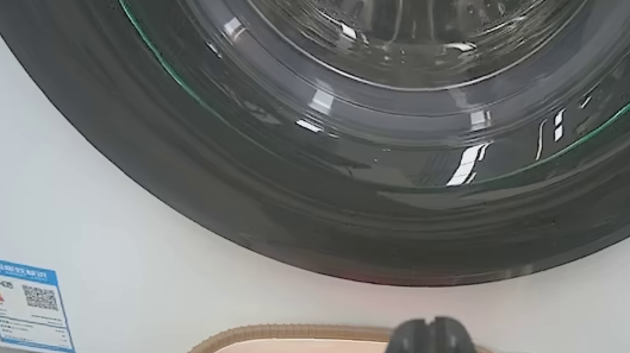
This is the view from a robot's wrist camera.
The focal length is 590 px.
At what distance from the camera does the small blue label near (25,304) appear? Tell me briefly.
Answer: It's about 52.8cm away.
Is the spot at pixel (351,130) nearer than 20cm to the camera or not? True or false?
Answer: False
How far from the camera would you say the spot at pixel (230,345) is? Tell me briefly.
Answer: 45.5cm or so.
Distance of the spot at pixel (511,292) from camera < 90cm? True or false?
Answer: True
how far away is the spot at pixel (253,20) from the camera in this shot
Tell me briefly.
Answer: Close to 39.3cm.
